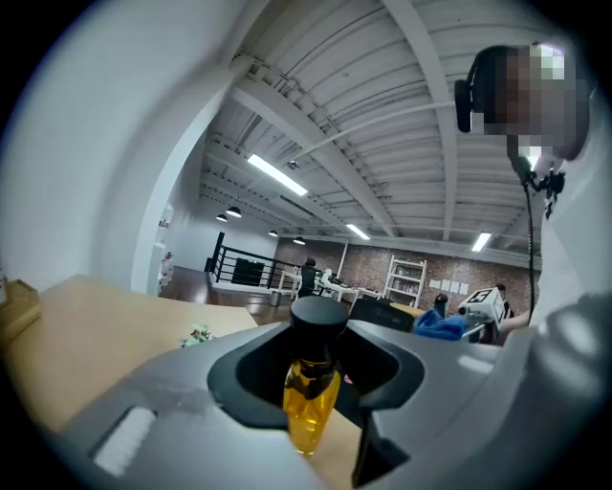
Is point [281, 310] in front of point [207, 172], as seen from the camera? Write 1 for yes and 0 for no.
1
Taking depth into account, what's the distance between point [281, 310] and point [326, 195]? Tell me briefly.
approx 3.03m
What is the distance between the camera and point [281, 302]? Tell me briefly.
That's 3.43m.
How far away from the viewer does point [326, 195] sit? Tell me briefly.
It's 3.71m away.
depth from camera for point [336, 189]
Tell me briefly.
The depth is 3.26m.
Say the depth of point [295, 213]. Tell me briefly.
Around 4.79m.
Please estimate how far point [281, 302] lies from point [295, 213]. Tell me briefly.
Roughly 2.87m in a straight line.
